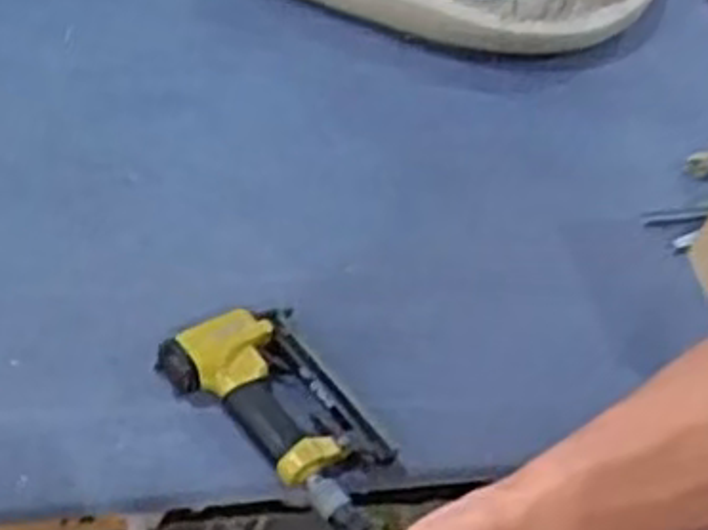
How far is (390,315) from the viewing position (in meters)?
1.215

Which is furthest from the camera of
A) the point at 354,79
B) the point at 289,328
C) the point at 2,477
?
the point at 354,79

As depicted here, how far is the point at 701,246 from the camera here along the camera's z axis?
1261 mm

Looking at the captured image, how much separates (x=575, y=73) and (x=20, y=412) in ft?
2.642

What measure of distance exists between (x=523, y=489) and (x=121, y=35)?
106.7cm

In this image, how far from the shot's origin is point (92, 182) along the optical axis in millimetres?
1262

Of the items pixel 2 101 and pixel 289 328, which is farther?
pixel 2 101

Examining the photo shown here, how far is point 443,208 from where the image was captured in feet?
4.331

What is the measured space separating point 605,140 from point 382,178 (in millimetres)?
280

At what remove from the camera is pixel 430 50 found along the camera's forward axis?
4.931 feet

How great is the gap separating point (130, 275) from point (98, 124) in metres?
0.211

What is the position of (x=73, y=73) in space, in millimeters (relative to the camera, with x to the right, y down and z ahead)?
(-318, -219, 1329)

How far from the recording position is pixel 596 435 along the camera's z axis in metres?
0.471

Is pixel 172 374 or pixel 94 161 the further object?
pixel 94 161

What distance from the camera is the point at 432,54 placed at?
149.6cm

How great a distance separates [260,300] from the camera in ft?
3.890

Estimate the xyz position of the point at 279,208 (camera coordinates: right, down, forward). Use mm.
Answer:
(-80, -60, 1280)

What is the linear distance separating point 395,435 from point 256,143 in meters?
0.387

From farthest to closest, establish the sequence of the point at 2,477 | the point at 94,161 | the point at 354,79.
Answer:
the point at 354,79, the point at 94,161, the point at 2,477

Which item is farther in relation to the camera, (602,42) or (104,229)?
(602,42)

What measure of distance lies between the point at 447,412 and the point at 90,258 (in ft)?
1.244

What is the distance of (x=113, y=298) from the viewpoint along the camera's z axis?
1153 millimetres

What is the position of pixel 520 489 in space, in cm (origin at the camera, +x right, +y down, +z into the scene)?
(6.1, 8.4, 46.5)
